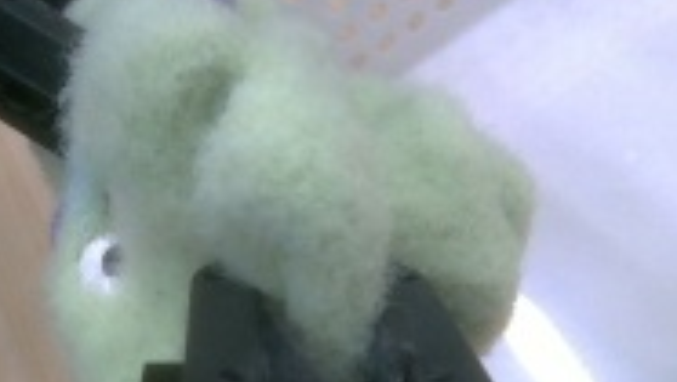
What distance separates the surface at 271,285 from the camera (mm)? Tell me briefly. Looking through the camera, the surface at 271,285 is about 90 millimeters away.
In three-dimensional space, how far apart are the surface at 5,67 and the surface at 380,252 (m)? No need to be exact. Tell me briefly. Going straight from the surface at 5,67 to the surface at 380,252 covers 0.09 meters.
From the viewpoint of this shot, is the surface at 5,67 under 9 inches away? Yes.
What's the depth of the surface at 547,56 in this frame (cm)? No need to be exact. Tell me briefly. The z-distance from the camera to the surface at 547,56 is 34 centimeters.
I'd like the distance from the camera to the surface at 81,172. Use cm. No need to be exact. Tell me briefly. The camera is separated from the surface at 81,172 by 11 centimeters.
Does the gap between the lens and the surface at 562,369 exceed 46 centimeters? No.
